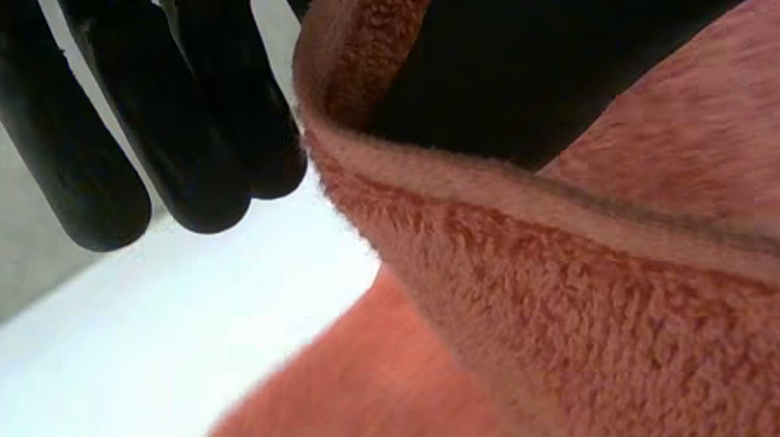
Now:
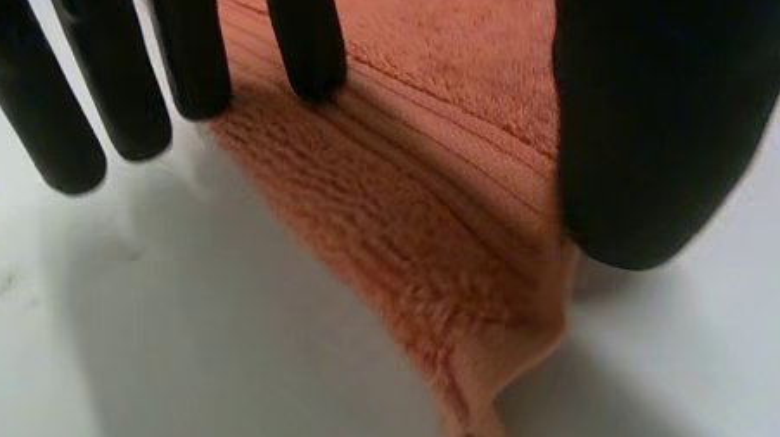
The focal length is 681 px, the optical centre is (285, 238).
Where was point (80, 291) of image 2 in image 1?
out of view
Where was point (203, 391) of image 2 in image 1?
out of view
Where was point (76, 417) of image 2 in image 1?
out of view
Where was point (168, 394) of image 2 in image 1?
out of view
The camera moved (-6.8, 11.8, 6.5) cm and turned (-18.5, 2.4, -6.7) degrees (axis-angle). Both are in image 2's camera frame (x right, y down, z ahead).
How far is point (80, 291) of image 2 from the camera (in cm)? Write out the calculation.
Same point in image 1: out of view, so can't triangulate
Depth: about 16.4 cm
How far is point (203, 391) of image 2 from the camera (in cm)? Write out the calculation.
Same point in image 1: out of view, so can't triangulate
Depth: about 12.8 cm
